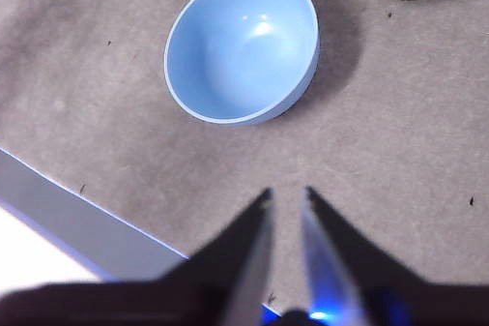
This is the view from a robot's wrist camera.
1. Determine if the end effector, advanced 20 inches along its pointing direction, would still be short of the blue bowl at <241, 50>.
Nope
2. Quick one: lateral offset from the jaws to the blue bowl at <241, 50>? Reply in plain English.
Looks like 2 inches to the left.
